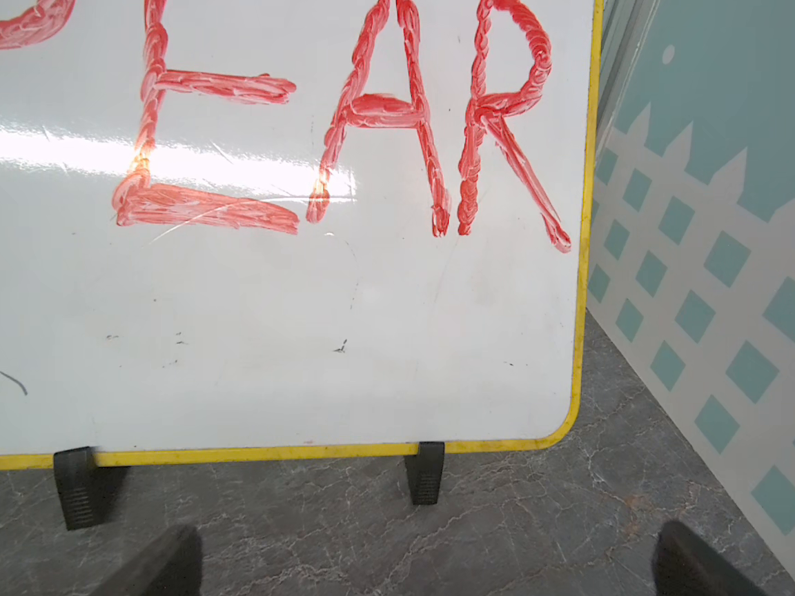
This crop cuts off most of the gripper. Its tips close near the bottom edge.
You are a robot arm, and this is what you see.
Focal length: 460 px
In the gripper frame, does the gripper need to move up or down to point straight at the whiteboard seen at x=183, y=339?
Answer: Shift down.
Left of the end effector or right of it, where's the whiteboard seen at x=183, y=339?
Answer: Easy: left.
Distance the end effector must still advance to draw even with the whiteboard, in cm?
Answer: Something like 11.7 cm.
